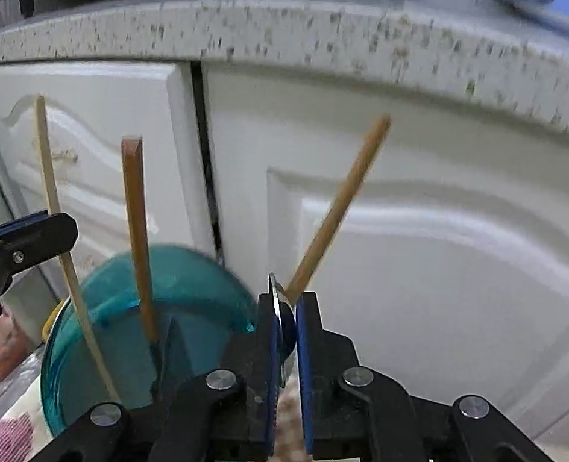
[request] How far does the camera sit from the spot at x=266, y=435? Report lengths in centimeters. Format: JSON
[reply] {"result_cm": 7.0}
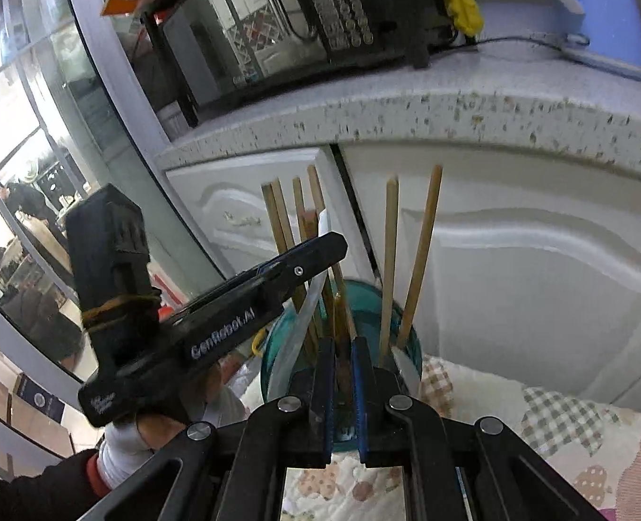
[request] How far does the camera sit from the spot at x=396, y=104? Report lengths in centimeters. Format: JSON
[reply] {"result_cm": 19.3}
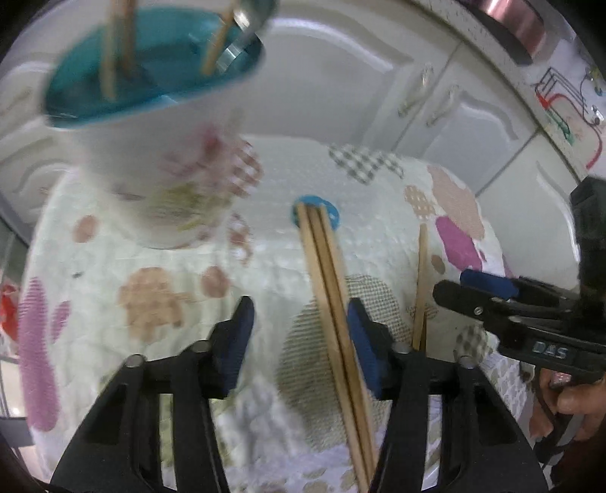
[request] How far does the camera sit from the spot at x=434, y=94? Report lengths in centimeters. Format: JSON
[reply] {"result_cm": 27.9}
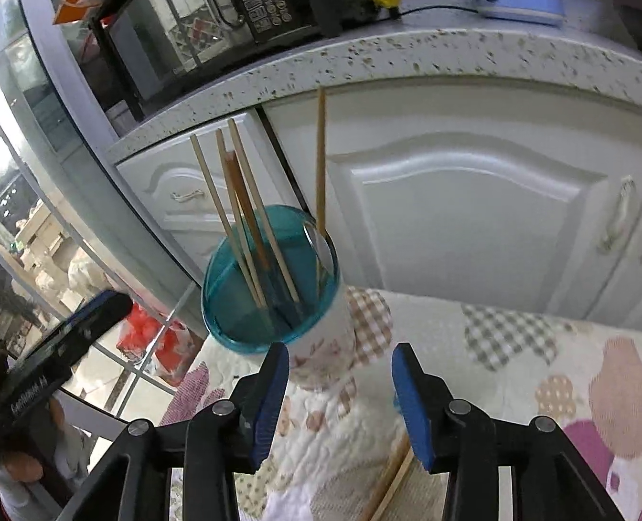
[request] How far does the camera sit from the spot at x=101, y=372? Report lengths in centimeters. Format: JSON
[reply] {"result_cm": 117.8}
